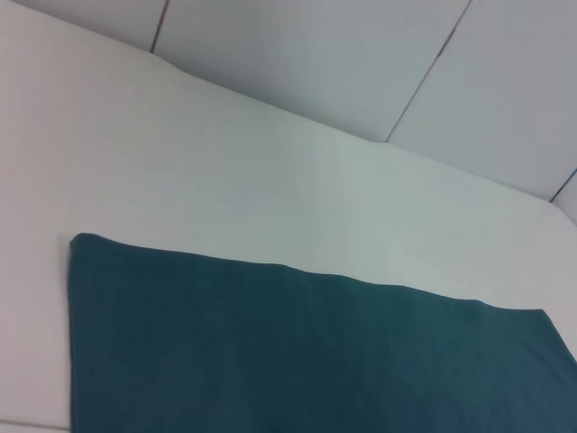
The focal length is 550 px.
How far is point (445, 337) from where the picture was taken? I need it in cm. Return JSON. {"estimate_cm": 51.3}
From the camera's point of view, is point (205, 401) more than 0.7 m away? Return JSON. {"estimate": false}
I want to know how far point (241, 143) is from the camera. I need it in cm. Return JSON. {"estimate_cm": 65.8}
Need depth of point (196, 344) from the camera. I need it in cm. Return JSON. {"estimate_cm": 37.7}
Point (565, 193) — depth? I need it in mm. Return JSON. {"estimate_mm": 991}
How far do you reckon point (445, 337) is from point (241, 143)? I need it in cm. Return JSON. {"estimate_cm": 31.9}
